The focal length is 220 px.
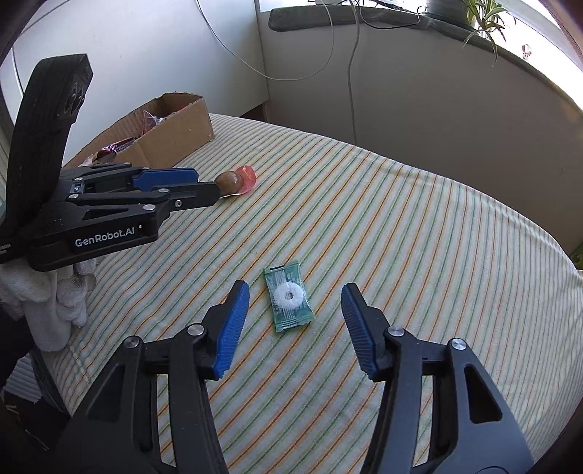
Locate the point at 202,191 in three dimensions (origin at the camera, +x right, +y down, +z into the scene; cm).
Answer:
(-6.6, -2.9, 15.3)

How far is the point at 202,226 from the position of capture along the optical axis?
0.18m

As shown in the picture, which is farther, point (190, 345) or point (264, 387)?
point (264, 387)

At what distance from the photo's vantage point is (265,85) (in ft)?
2.01

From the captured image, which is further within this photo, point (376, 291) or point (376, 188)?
point (376, 188)

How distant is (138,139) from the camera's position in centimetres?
18.5

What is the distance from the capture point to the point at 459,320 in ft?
0.37

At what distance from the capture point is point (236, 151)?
24.5 centimetres

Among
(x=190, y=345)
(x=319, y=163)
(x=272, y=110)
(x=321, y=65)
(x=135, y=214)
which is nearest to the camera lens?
(x=190, y=345)

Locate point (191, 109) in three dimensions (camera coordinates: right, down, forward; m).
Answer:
(-0.120, -0.145, 0.221)

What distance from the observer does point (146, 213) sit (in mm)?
92

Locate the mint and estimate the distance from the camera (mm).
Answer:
[289,295], 138 mm

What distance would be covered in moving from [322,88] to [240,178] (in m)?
0.48

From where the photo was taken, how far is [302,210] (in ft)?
0.60

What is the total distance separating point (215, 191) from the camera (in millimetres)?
163

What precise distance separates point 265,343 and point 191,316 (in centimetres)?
5.6

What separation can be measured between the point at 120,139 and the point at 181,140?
172 mm

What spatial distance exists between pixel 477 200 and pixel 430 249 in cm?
9.5
